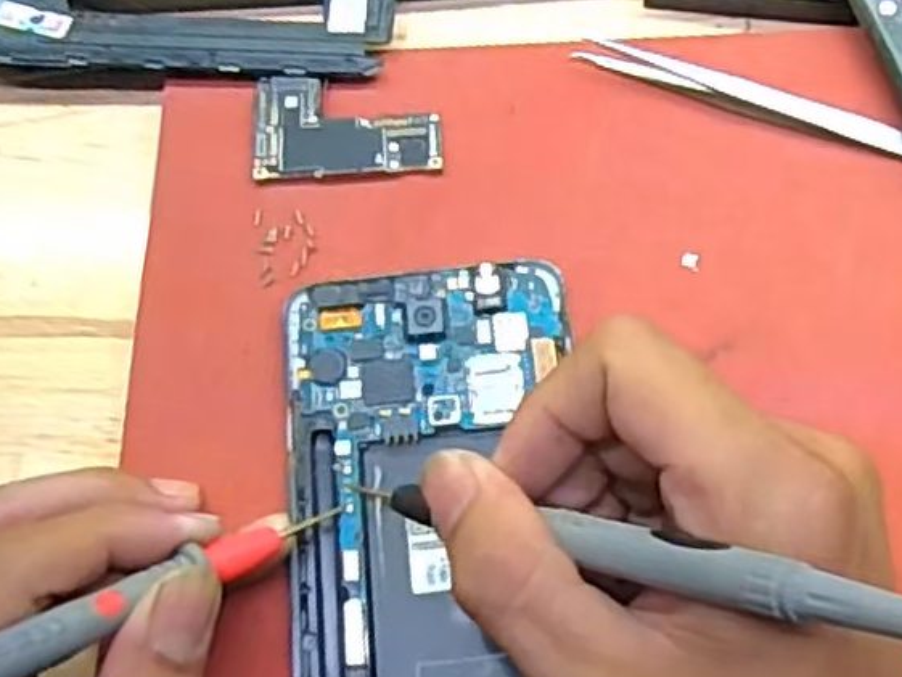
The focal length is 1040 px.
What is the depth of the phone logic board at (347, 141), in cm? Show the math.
Edges: (253, 131), (442, 131)
Actual span ≈ 5.7 cm
Span in pixels = 442 - 253 = 189 px
Distance = focal length · actual span / span in pixels = 1040 · 5.7 / 189 = 31.4 cm
